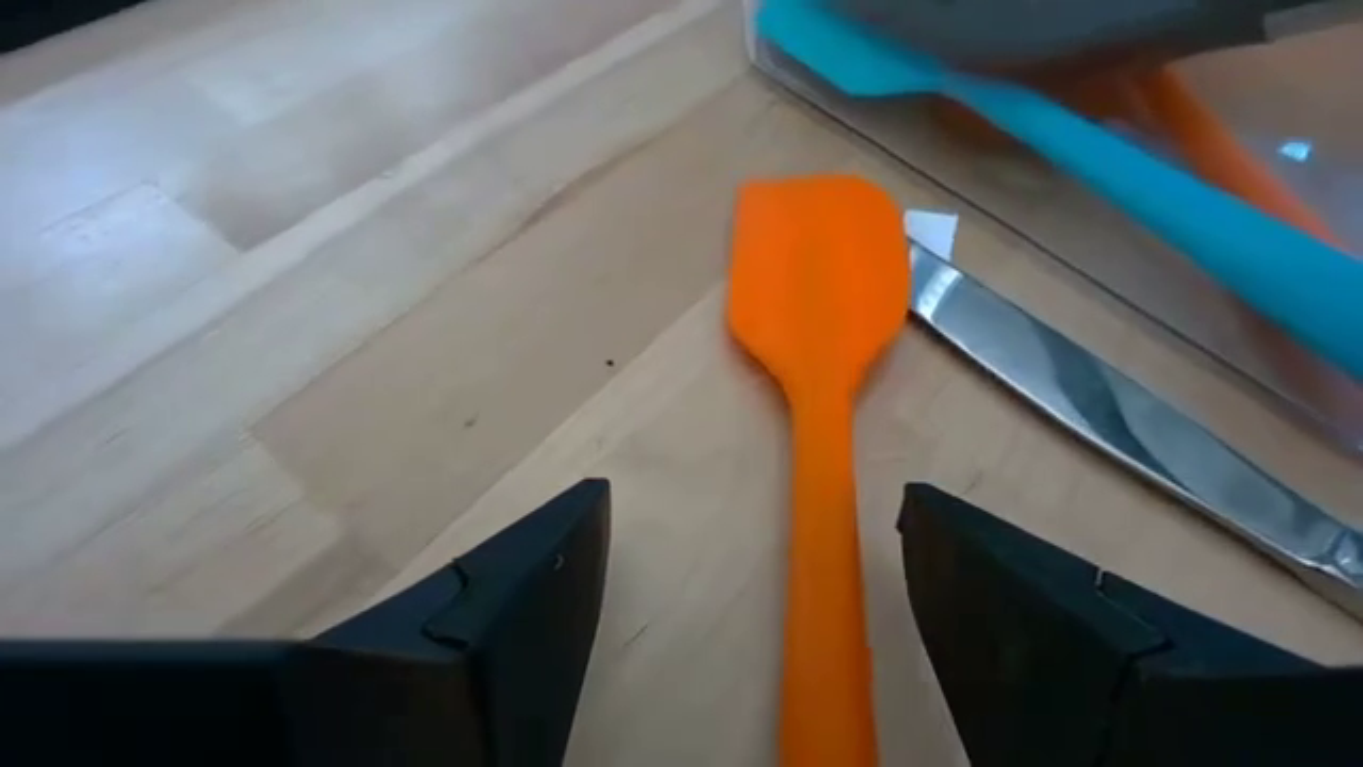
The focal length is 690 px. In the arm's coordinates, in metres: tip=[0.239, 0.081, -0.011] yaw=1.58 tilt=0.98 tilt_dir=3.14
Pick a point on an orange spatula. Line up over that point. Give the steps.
Orange spatula: at (820, 280)
Going straight down, the gripper lands at: (749, 521)
Gap right in the image: about 0.015 m
Gap up in the image: about 0.050 m
Image right, in the arm's axes = (cos(yaw), sin(yaw)) = (cos(1.58), sin(1.58)) = (-0.009, 1.000)
Image up, in the arm's axes = (-sin(yaw), cos(yaw)) = (-1.000, -0.009)
Move = gap right * image right + gap up * image up = 0.015 * (-0.009, 1.000) + 0.050 * (-1.000, -0.009) = (-0.050, 0.015) m
Goal = tip + move = (0.239, 0.081) + (-0.050, 0.015) = (0.189, 0.096) m
Length of the move = sqrt((-0.050)^2 + 0.015^2) = 0.052 m
Lined up to begin with (within 0.02 m)? 0.052 >= 0.02, so no
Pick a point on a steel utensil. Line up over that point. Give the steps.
Steel utensil: at (1108, 416)
Going straight down, the gripper lands at: (749, 521)
Gap right in the image: about 0.063 m
Gap up in the image: about 0.018 m
Image right, in the arm's axes = (cos(yaw), sin(yaw)) = (cos(1.58), sin(1.58)) = (-0.009, 1.000)
Image up, in the arm's axes = (-sin(yaw), cos(yaw)) = (-1.000, -0.009)
Move = gap right * image right + gap up * image up = 0.063 * (-0.009, 1.000) + 0.018 * (-1.000, -0.009) = (-0.019, 0.063) m
Goal = tip + move = (0.239, 0.081) + (-0.019, 0.063) = (0.220, 0.144) m
Length of the move = sqrt((-0.019)^2 + 0.063^2) = 0.066 m
Lined up to begin with (within 0.02 m)? 0.066 >= 0.02, so no
